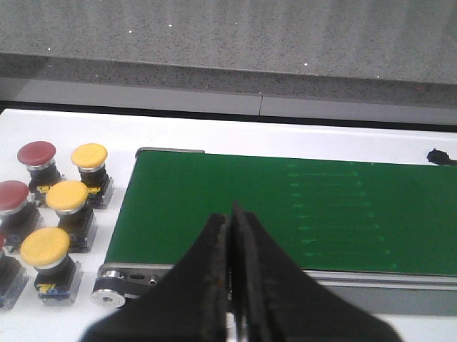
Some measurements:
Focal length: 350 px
- From the jaws, how far left or right is the yellow button at (46, 245) (centimetres)? Roughly is fine. Just the number. Count right as positive.
= -15
- Measured only along the gripper's pointing direction, how far away from the fingertips is the green conveyor belt (centimetres)? Roughly is fine. Just the number.
= 22
- What's the forward offset of the yellow button at (46, 245) from the fingertips along the tool axis (centimetres)? Roughly is fine. Just the number.
= 16
- I need the distance from the fingertips to the red button at (36, 153). [centimetres] Roughly is fine. Just the number.
= 35
- Sideways adjustment for the green conveyor belt (centimetres)? Roughly is fine. Just the number. Positive means right.
= 12
